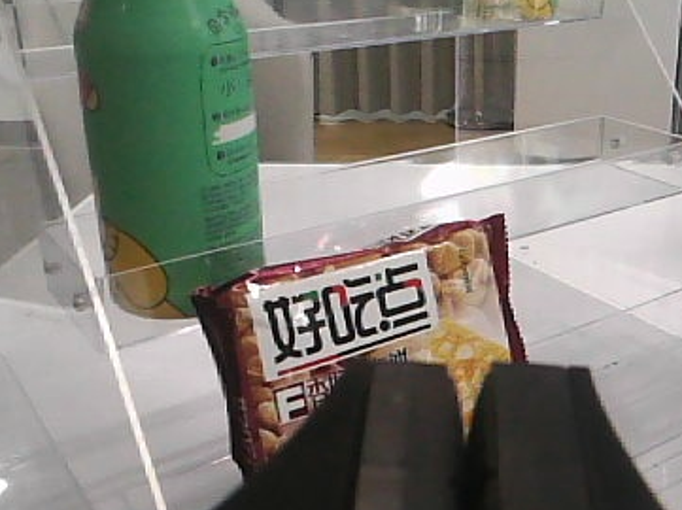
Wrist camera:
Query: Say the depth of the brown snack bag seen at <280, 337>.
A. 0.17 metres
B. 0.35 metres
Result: B.
